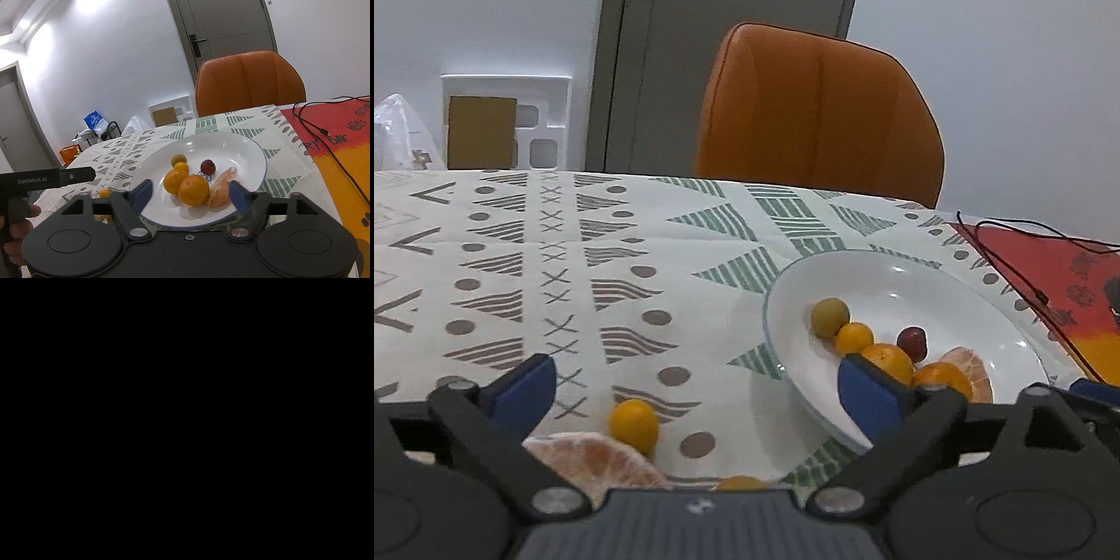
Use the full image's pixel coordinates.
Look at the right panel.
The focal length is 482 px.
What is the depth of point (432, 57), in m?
1.376
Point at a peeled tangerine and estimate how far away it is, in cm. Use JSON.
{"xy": [595, 461], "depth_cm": 19.6}
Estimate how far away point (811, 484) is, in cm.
21.6
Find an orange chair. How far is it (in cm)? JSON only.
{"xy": [819, 118], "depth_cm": 77.6}
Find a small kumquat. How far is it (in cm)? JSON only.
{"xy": [634, 420], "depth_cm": 21.6}
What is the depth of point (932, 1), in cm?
116.3
